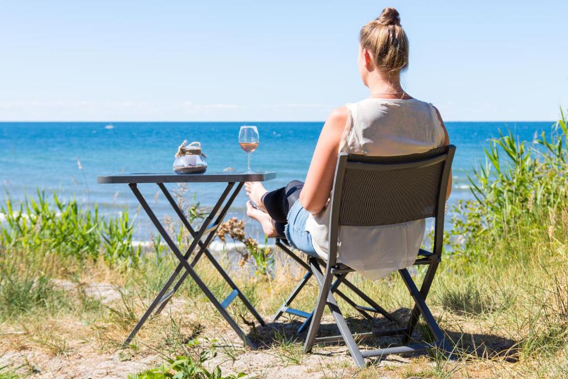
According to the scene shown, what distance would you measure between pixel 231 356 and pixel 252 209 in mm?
806

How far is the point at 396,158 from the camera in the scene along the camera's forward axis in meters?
2.11

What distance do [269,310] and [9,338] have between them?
1472mm

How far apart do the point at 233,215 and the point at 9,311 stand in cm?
872

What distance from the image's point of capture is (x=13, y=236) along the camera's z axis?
16.4ft

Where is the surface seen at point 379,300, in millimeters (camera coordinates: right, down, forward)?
(609, 710, 3412)

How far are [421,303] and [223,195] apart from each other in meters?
1.10

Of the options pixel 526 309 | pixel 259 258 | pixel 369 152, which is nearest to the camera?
pixel 369 152

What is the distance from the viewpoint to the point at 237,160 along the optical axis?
2866 centimetres

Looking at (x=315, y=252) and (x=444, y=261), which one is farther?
(x=444, y=261)

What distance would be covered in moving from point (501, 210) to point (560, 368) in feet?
9.41

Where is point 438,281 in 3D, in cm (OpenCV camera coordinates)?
(105, 62, 361)

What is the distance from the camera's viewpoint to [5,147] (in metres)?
40.4

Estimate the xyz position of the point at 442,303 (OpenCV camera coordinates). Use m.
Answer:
(0.96, 0.69, 3.21)

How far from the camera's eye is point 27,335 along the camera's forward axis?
9.55 ft

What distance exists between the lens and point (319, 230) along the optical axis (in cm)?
227

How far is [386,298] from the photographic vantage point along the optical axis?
340cm

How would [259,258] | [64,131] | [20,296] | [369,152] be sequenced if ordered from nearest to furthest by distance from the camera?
1. [369,152]
2. [20,296]
3. [259,258]
4. [64,131]

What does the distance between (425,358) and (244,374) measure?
2.74ft

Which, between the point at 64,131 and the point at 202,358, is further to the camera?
the point at 64,131

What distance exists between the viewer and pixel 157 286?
143 inches

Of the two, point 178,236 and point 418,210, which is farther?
point 178,236

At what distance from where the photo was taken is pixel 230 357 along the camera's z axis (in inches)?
99.5
